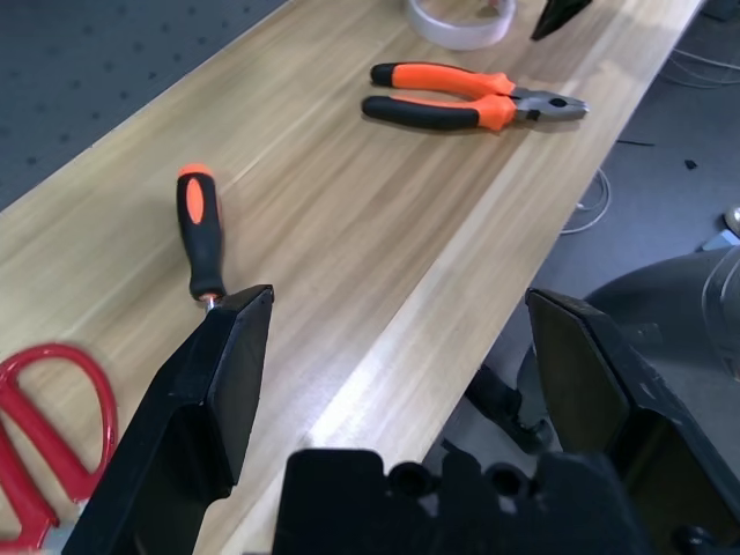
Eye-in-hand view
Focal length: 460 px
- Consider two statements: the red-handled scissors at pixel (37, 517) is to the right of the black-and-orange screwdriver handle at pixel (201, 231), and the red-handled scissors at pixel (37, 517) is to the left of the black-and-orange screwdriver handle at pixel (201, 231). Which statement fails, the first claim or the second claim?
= the first claim
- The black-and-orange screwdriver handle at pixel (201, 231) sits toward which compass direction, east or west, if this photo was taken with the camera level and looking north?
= west
